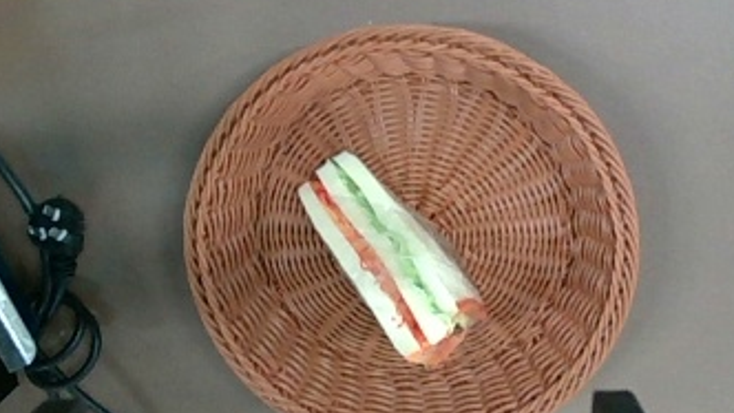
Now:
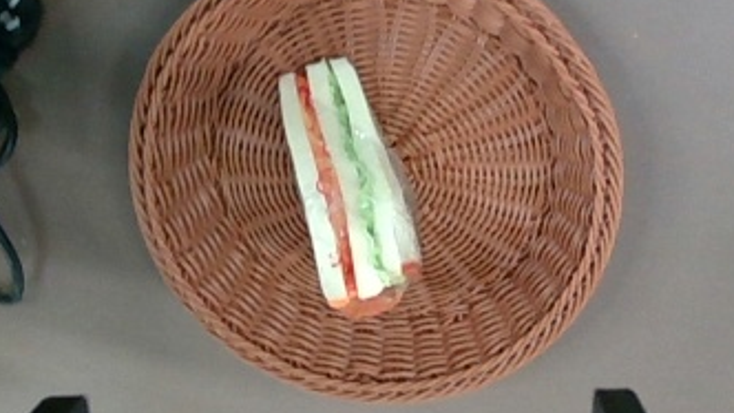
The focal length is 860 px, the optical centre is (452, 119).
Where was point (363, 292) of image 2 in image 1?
[432, 339]
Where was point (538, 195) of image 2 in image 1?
[559, 202]
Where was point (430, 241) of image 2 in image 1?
[483, 281]
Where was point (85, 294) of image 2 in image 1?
out of view
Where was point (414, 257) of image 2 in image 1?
[469, 295]
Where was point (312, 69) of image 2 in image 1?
[321, 171]
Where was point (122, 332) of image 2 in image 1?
out of view
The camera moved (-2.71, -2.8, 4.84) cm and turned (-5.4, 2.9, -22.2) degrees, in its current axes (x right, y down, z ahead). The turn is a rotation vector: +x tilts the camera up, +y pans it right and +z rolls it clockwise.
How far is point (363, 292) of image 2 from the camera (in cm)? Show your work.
Same point in image 1: (432, 339)
Lens distortion: small
Corrected for the turn = (432, 339) rotated by (5.4, -2.9, 22.2) degrees = (325, 226)
Parallax in y = 226 - 292 = -66 px
Pixels from centre = 226 - 119 = 107 px
Depth = (focal length × move down - pixels from centre × move ahead) / parallax = (860 × (-2.8) - 107 × 4.84) / (-66) = (-2408 - 517.88) / (-66) = -2925.88 / (-66) = 44.3 cm
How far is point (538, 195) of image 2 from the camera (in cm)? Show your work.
Same point in image 1: (559, 202)
Lens distortion: small
Corrected for the turn = (559, 202) rotated by (5.4, -2.9, 22.2) degrees = (492, 148)
Parallax in y = 148 - 195 = -47 px
Pixels from centre = 148 - 119 = 29 px
Depth = (focal length × move down - pixels from centre × move ahead) / parallax = (860 × (-2.8) - 29 × 4.84) / (-47) = (-2408 - 140.36) / (-47) = -2548.36 / (-47) = 54.2 cm
